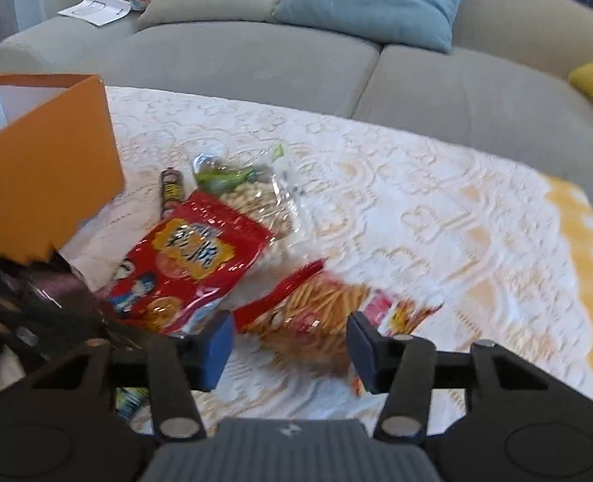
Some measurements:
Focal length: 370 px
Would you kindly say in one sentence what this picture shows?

It shows a black gripper in front of a group of packaged snacks on a covered table, with a sofa in the background.

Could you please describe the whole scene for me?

Several snack packets, including a shiny red one and a clear one with golden sticks inside, lie on a table with a pale patterned covering. An orange box stands at the left, and a grey sofa with cushions is behind the table. The black jaws of a gripper are visible at the bottom of the view.

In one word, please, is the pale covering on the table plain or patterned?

Patterned

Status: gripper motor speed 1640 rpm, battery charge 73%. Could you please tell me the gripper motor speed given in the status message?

1640 rpm

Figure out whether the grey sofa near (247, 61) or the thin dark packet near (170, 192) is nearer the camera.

the thin dark packet

